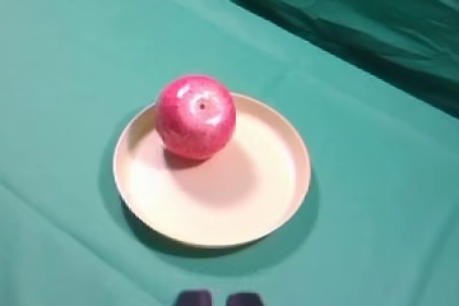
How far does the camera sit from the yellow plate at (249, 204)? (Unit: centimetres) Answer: 57.6 centimetres
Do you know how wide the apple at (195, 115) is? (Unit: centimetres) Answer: 7.0 centimetres
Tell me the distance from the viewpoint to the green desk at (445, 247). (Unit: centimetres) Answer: 56.2 centimetres
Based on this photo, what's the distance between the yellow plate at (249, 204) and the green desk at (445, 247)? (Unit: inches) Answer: 7.0 inches
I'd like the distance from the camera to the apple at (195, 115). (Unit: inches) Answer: 21.4 inches
